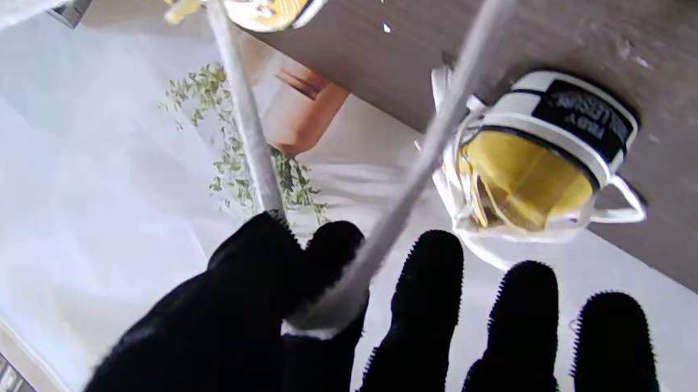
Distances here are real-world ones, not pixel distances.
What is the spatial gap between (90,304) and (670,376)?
68.8 centimetres

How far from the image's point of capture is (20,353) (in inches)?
23.72

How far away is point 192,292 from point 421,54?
0.244 m

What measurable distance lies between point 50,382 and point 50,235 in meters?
0.196

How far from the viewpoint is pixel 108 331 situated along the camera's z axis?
582mm

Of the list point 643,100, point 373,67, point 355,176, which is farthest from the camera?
point 355,176

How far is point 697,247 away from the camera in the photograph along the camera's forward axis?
12.12 inches

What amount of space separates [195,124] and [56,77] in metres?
0.228

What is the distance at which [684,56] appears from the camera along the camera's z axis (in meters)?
0.142

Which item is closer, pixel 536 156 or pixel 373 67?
pixel 536 156

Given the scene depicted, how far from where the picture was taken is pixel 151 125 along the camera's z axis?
0.600m

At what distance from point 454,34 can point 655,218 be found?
206 mm

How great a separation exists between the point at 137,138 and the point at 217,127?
0.379 ft

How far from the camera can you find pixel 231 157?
1.874 feet

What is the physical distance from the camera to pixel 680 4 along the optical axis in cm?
12.4

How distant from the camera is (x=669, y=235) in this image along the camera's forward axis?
323mm

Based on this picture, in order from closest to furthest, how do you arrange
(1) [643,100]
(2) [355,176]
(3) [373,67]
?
1. (1) [643,100]
2. (3) [373,67]
3. (2) [355,176]

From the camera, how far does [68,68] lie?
0.634 meters

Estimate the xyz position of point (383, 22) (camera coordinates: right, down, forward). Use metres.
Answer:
(0.021, -0.104, 0.271)

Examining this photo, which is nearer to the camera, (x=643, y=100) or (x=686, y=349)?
(x=643, y=100)

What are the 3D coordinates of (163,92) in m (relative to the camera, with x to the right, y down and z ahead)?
(-0.245, -0.136, 0.601)

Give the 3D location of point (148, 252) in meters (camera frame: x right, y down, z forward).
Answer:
(-0.260, 0.074, 0.582)
